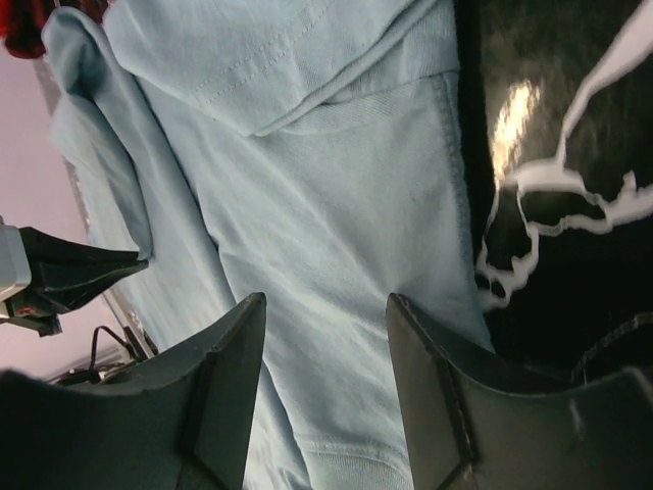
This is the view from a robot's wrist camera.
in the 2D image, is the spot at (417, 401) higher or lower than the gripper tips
Lower.
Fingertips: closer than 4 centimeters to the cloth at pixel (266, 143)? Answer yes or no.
No.
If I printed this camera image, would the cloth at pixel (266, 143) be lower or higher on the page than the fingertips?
Higher.
